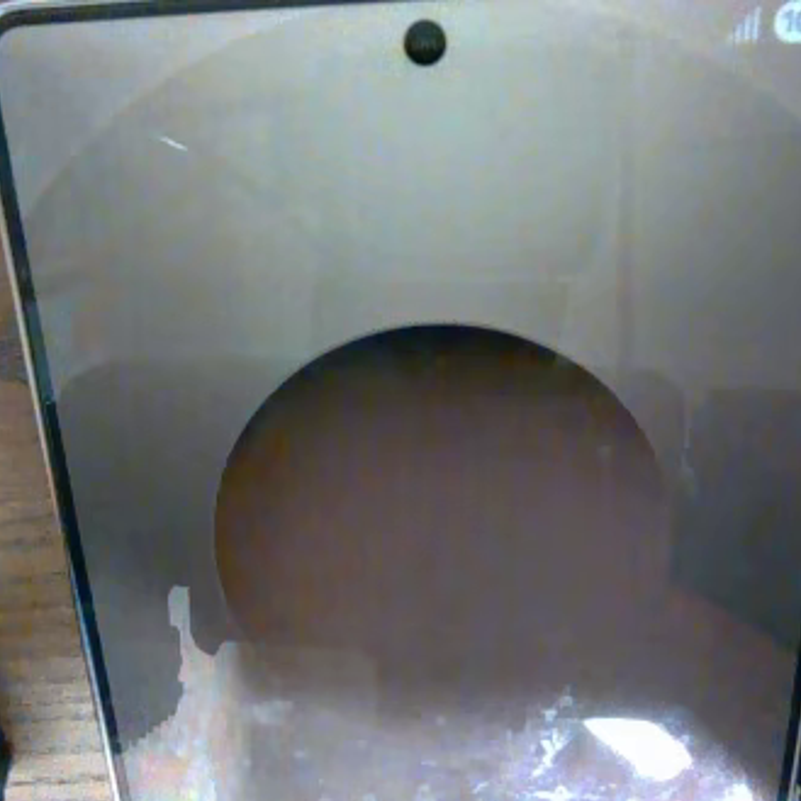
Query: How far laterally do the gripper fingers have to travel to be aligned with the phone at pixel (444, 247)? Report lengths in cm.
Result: Right by 0.6 cm.
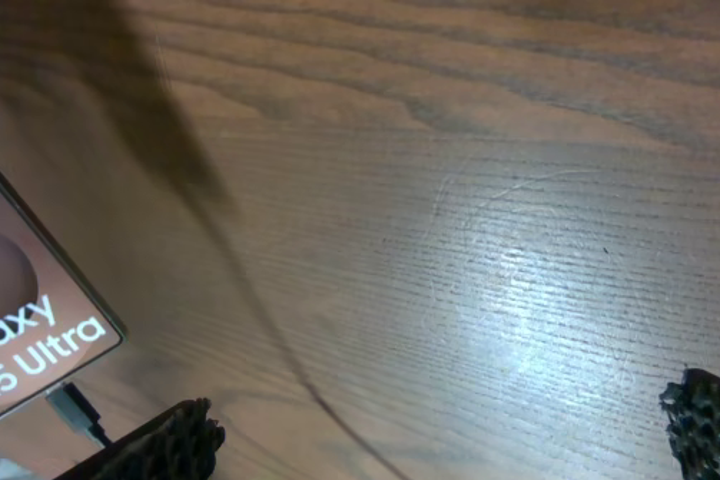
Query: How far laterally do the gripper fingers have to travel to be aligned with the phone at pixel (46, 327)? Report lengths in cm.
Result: Left by 17.3 cm.
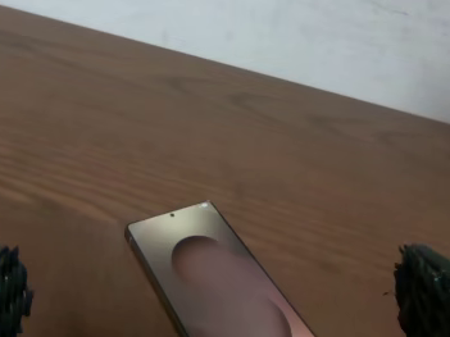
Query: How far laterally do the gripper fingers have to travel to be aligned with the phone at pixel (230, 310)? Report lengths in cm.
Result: Right by 1.4 cm.
